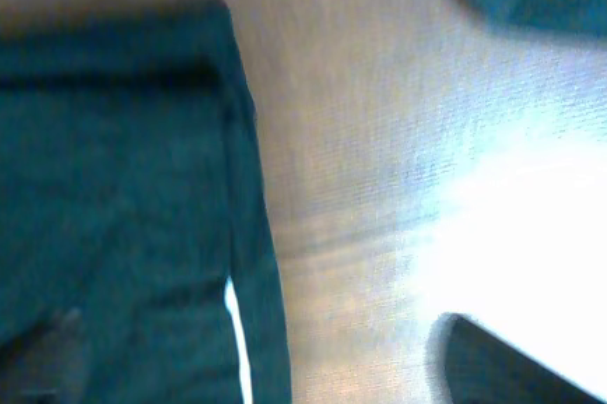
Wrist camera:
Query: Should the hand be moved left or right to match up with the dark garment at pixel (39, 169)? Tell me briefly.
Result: Left.
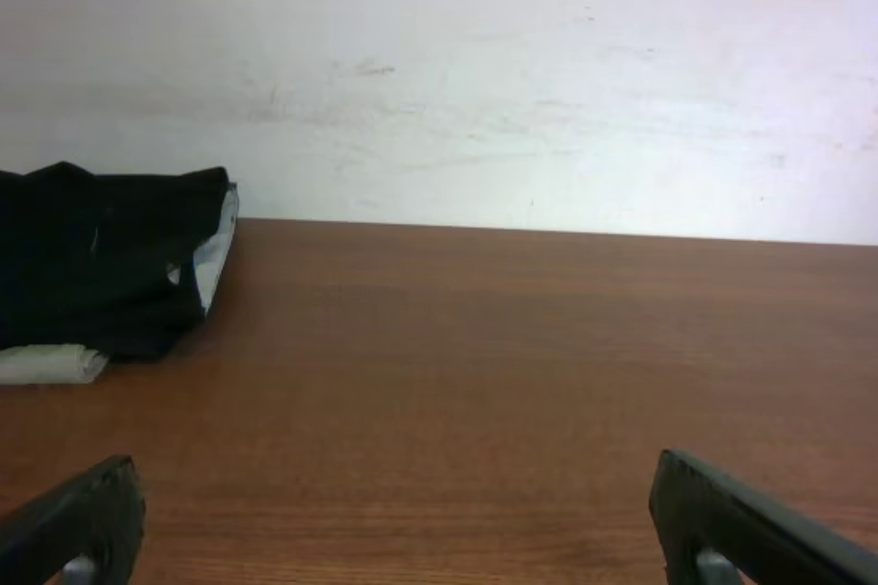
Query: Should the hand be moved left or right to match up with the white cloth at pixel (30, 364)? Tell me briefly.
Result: Left.
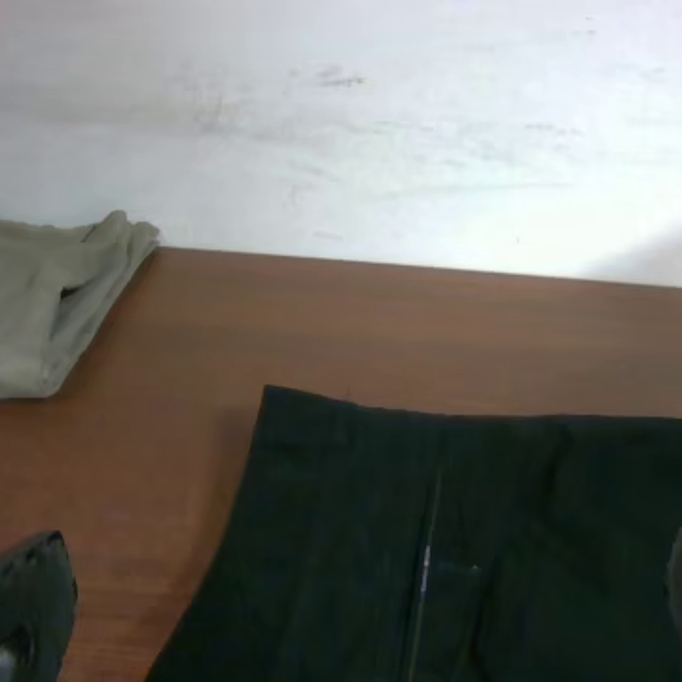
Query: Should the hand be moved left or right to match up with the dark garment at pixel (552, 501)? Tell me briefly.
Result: Right.
